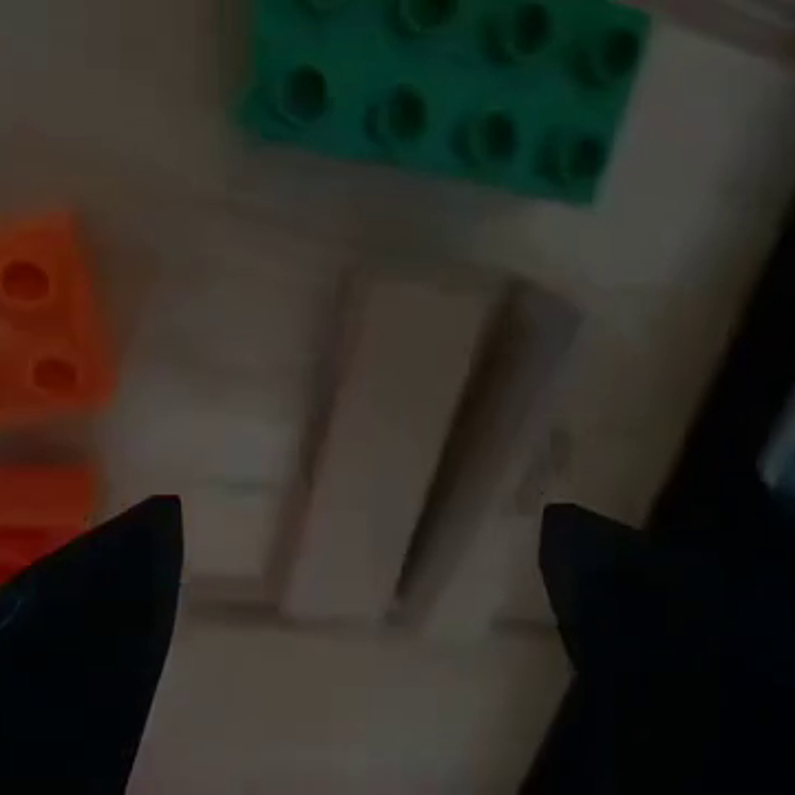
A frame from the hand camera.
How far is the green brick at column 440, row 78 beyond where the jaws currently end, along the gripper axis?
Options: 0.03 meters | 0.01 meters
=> 0.03 meters
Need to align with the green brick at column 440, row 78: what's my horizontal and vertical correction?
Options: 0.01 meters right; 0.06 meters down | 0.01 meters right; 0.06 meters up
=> 0.01 meters right; 0.06 meters up
